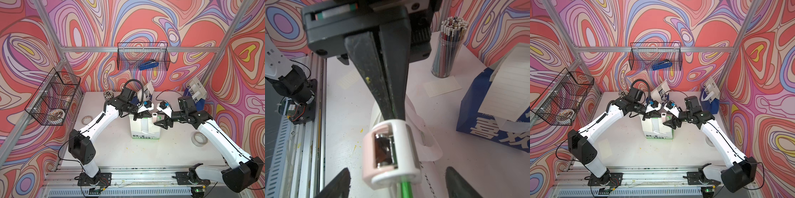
What's the image-vertical offset of the small pink-and-white drum-shaped stapler seen at <392, 156> from the gripper's line in the wrist camera? Reply in plain English.
It's 2.5 centimeters up.
Need depth of the small pink-and-white drum-shaped stapler seen at <392, 156> from the camera. Reply in plain English.
The depth is 7.9 centimeters.
Determine the left-right offset of the small pink-and-white drum-shaped stapler seen at <392, 156> from the fingertips. Reply in plain English.
0.5 centimeters to the left or so.
